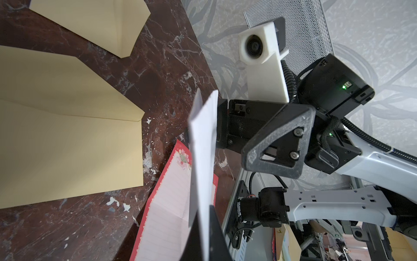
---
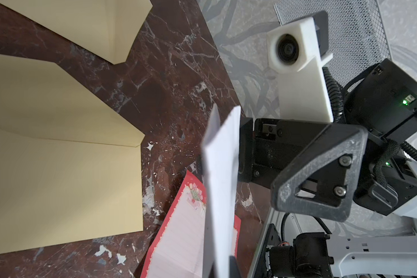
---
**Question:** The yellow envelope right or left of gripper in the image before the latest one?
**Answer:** left

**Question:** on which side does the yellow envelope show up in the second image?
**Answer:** left

